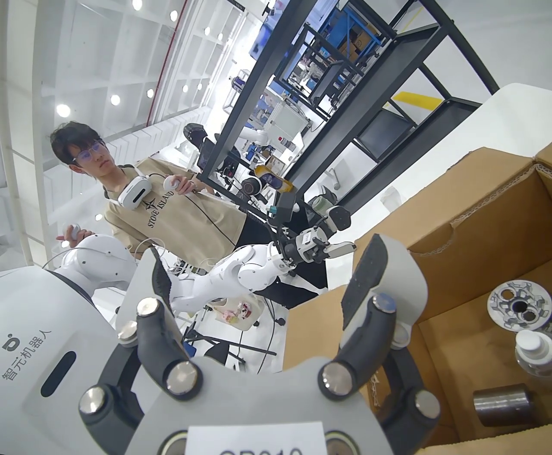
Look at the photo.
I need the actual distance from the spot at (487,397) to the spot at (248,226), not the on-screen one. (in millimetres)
950

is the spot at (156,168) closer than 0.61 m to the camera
no

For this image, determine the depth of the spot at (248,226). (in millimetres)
1062

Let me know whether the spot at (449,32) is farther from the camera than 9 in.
yes

